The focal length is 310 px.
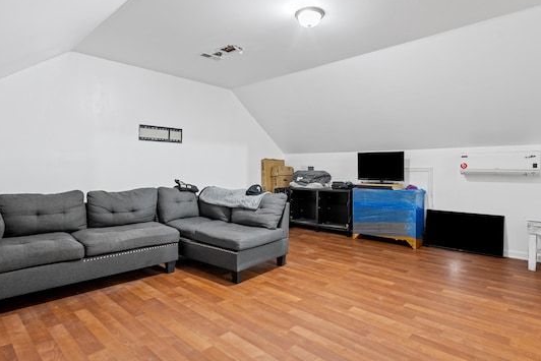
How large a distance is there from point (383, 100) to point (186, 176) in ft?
10.5

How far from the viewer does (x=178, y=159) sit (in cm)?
489

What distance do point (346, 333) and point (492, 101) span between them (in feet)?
10.9

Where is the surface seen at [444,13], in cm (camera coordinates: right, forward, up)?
(160, 278, 153)

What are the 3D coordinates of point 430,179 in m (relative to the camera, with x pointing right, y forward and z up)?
(2.51, 4.86, 0.02)

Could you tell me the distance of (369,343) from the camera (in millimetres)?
2115

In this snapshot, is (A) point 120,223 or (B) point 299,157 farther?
(B) point 299,157

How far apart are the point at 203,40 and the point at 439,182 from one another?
393 centimetres

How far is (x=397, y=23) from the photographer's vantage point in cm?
299

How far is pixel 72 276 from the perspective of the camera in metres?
2.75

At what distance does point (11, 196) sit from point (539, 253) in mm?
5816

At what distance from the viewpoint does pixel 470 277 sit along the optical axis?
3.39m

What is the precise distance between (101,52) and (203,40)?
1.40m

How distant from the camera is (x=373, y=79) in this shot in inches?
164

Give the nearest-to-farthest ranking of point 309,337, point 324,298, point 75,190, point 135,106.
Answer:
point 309,337
point 324,298
point 75,190
point 135,106

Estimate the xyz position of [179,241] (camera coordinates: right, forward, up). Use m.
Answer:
(-1.06, 3.68, -0.71)

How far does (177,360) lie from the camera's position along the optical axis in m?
1.92

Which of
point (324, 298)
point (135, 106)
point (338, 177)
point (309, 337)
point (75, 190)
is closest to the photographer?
point (309, 337)

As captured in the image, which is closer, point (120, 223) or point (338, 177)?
point (120, 223)

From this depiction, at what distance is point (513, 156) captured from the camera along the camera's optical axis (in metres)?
4.01

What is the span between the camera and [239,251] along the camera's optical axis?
10.3 feet

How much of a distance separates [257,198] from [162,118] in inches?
82.1

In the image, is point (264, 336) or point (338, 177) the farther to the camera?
point (338, 177)
